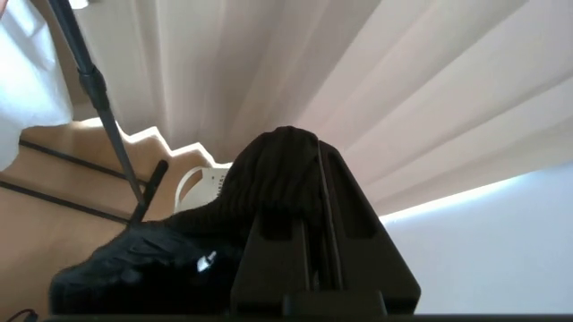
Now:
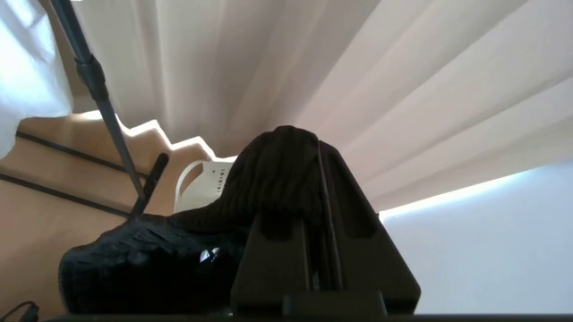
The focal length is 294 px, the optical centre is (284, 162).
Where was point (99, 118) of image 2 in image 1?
[100, 125]
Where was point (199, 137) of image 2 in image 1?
[198, 143]
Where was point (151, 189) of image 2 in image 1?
[151, 195]
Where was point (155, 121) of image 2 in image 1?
[155, 128]
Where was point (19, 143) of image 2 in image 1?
[22, 152]
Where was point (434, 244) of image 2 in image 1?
[435, 248]
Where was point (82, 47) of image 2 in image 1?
[84, 57]
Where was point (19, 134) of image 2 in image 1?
[22, 143]
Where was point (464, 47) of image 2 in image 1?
[460, 52]
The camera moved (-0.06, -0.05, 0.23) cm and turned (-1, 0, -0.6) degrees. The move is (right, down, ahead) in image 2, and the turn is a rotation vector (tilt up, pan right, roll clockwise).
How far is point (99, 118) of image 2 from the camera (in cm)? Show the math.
Match in image 1: (100, 125)
Lens distortion: small
Without the rotation = (100, 125) rotated by (1, 0, 0.6) degrees = (100, 118)
Shift in x = 100 - 99 = 1 px, too small to triangulate
Depth ~ 122.5 cm
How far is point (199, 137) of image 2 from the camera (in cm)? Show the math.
Match in image 1: (198, 143)
Lens distortion: small
Without the rotation = (198, 143) rotated by (1, 0, 0.6) degrees = (198, 137)
Shift in x = 198 - 199 = -1 px, too small to triangulate
Depth ~ 131.2 cm
